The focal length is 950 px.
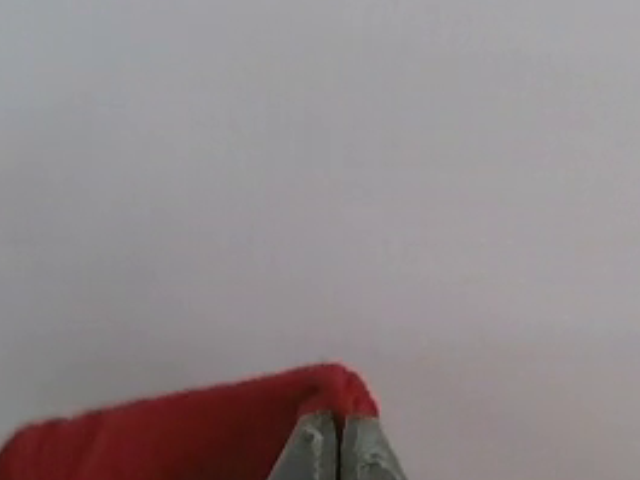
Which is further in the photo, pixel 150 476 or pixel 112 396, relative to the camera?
pixel 112 396

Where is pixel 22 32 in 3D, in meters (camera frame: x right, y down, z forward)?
(-0.137, -0.094, 0.447)

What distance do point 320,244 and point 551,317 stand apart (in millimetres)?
129

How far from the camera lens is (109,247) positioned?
48.9 cm

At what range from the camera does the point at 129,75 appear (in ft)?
1.489

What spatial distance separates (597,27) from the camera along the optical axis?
17.10 inches

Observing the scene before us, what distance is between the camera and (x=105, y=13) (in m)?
0.443

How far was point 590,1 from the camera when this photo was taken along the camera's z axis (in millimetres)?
431

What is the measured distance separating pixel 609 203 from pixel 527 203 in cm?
4.1

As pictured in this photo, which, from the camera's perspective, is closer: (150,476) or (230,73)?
(150,476)

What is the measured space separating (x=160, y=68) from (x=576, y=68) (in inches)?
7.63

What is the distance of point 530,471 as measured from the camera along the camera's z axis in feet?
1.778

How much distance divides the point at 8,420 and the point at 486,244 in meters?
0.292

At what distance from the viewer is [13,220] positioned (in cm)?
48.5

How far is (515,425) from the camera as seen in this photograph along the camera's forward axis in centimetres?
52.7

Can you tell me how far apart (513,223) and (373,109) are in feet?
0.300

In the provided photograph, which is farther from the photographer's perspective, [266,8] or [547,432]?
[547,432]

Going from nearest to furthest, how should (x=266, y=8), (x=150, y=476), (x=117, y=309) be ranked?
(x=150, y=476) → (x=266, y=8) → (x=117, y=309)

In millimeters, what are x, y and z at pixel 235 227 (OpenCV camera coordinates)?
(-43, -5, 483)

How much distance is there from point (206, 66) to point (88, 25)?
0.057 m

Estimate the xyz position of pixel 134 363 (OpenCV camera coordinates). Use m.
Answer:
(-0.103, 0.069, 0.521)

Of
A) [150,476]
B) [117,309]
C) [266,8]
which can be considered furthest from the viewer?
[117,309]

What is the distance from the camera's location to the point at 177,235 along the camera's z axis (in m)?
0.485
